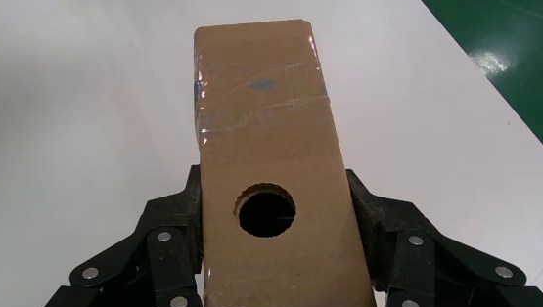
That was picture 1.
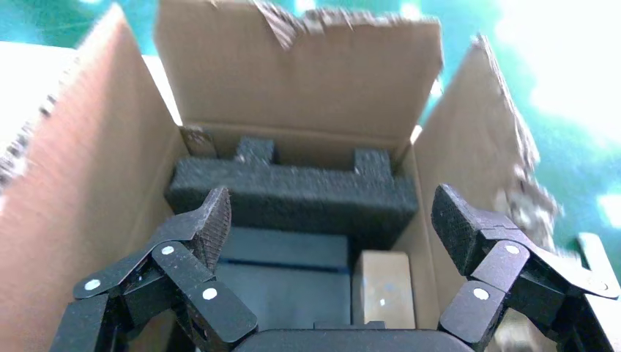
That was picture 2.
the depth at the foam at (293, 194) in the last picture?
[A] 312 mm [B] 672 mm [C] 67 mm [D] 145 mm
A
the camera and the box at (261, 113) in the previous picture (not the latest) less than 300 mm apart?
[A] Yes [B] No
A
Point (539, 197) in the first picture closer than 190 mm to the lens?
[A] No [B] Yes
A
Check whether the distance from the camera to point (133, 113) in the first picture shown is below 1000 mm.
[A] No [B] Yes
B
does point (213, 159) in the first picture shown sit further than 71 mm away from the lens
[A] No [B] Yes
B
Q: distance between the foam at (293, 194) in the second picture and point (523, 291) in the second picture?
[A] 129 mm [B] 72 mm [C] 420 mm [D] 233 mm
D
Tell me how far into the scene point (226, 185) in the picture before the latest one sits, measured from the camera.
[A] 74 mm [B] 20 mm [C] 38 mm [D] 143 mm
D
